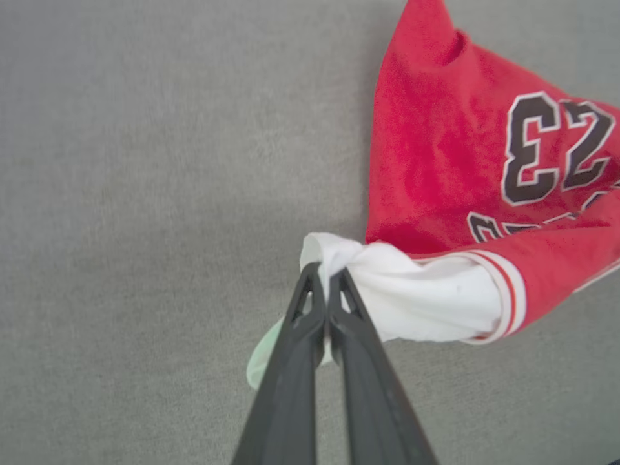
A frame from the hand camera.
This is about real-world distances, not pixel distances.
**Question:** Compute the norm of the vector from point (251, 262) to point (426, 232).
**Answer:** 12.6 centimetres.

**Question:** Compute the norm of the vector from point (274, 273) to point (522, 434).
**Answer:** 23.6 centimetres.

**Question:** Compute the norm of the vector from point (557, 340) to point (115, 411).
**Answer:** 33.5 centimetres.

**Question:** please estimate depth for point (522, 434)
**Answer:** 24.3 centimetres.

